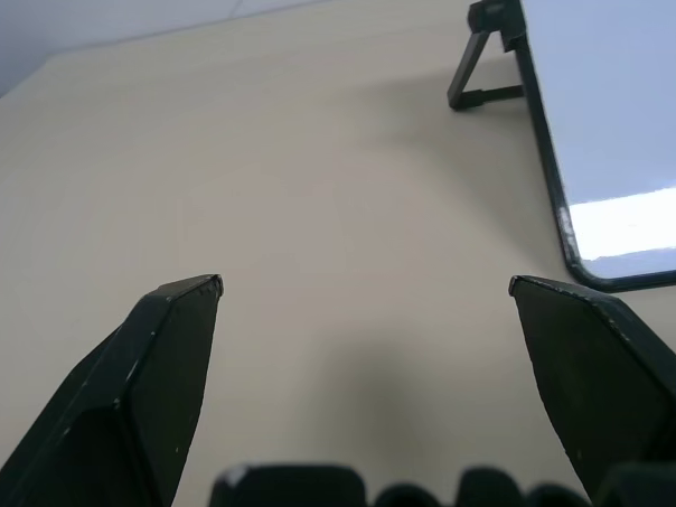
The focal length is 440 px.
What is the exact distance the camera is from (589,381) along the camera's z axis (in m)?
0.074

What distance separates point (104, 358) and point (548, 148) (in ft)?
0.599

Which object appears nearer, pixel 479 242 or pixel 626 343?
pixel 626 343

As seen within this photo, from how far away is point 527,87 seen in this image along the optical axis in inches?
7.65

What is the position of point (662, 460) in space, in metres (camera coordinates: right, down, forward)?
(0.045, 0.029, 0.061)

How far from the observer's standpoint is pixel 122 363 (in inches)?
2.45

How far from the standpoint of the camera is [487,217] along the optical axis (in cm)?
20.6

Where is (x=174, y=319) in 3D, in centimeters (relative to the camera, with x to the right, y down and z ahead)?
(-2.8, 1.1, 7.4)

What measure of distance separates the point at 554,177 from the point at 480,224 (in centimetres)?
3.7

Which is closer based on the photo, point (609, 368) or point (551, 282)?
point (609, 368)

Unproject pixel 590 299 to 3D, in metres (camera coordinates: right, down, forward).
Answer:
(0.044, 0.008, 0.076)

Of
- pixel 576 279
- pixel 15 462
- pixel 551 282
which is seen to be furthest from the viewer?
pixel 576 279

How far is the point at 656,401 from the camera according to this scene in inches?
2.40

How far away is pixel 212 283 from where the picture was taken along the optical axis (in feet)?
0.320

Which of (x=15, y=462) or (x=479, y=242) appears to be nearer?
(x=15, y=462)

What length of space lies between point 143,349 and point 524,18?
0.210 meters

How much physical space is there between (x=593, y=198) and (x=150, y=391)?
0.175 metres

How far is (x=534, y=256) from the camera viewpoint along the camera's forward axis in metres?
0.187

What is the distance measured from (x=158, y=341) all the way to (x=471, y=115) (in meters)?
0.245

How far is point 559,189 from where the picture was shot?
0.179 metres

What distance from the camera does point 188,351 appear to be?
7.9 centimetres

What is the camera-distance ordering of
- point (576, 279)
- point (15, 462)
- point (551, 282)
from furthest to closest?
1. point (576, 279)
2. point (551, 282)
3. point (15, 462)

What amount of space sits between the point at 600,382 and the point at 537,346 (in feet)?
0.070
